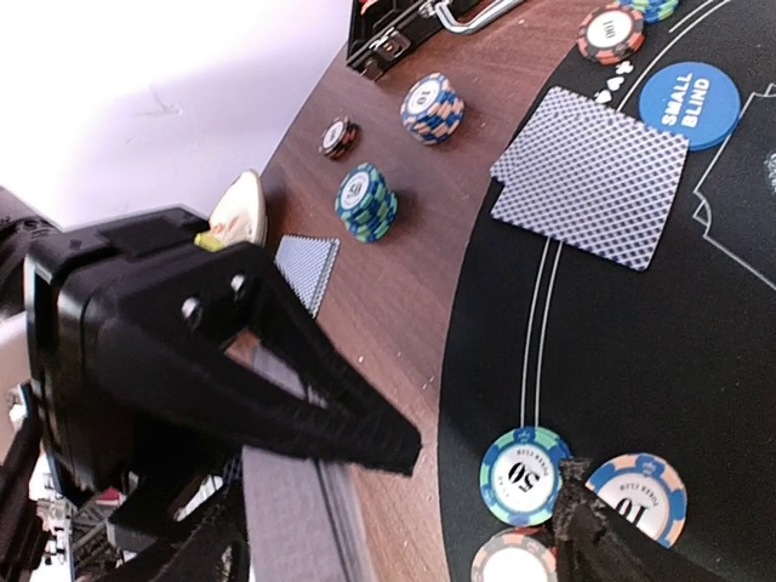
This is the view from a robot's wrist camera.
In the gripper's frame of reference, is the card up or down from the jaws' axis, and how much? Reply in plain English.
The tool-frame vertical offset from the gripper line to the card comes out to 66 millimeters up.

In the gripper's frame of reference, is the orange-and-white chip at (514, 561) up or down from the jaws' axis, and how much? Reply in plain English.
The tool-frame vertical offset from the gripper line to the orange-and-white chip at (514, 561) comes out to 59 millimeters down.

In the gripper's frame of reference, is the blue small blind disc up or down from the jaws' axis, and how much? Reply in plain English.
The tool-frame vertical offset from the gripper line to the blue small blind disc comes out to 106 millimeters up.

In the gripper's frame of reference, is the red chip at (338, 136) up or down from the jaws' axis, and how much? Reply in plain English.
The tool-frame vertical offset from the gripper line to the red chip at (338, 136) comes out to 71 millimeters up.

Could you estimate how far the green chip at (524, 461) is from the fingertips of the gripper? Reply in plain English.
The gap from the gripper tips to the green chip at (524, 461) is around 76 millimeters.

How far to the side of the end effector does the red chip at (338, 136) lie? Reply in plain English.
The lateral offset of the red chip at (338, 136) from the gripper fingertips is 50 millimeters to the left.

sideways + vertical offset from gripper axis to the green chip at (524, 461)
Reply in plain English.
To line the gripper up with the green chip at (524, 461) in its own frame, it should move 50 millimeters to the right and 35 millimeters down.

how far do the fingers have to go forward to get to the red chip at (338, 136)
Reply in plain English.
Along the tool axis, the red chip at (338, 136) sits beyond the tool tip by 299 millimeters.

